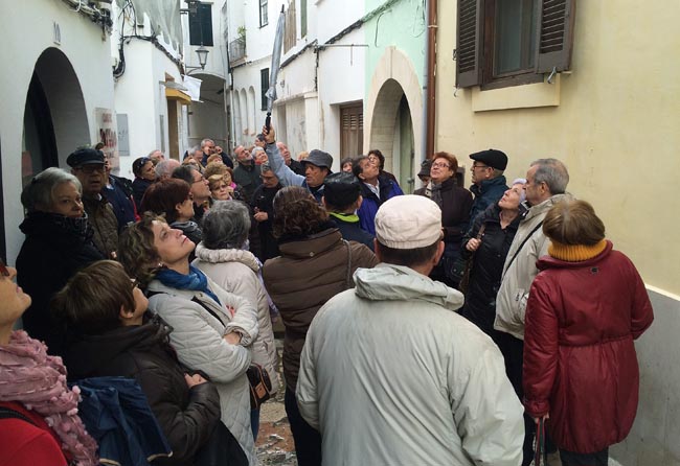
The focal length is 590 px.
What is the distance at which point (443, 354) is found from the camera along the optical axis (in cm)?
168

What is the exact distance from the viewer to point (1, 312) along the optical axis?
1575 millimetres

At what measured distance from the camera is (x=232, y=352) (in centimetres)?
244

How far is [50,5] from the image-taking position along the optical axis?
15.3 feet

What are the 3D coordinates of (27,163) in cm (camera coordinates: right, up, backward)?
(-269, 60, -504)

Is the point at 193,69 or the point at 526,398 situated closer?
the point at 526,398

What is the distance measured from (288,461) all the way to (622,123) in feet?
9.75

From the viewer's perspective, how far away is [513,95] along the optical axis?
4.95 metres

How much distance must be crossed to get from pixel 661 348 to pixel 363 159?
314cm

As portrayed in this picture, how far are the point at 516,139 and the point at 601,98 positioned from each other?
3.97 feet

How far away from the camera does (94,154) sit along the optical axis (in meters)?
4.20

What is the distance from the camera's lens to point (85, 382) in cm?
179

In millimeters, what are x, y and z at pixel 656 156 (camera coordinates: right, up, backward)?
(1791, 435, -3314)

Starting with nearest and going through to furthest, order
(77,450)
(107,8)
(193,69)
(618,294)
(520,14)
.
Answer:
(77,450), (618,294), (520,14), (107,8), (193,69)

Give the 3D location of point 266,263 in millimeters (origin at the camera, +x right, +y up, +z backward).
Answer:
(-360, -151, -2861)

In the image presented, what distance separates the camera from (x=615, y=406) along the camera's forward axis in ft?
8.91

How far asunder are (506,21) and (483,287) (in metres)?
3.04

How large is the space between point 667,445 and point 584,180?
174 centimetres

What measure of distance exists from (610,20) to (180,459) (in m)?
3.55

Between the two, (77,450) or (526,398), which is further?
(526,398)

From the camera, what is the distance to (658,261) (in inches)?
131

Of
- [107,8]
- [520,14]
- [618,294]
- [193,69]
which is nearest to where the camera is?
[618,294]

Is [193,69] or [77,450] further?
[193,69]
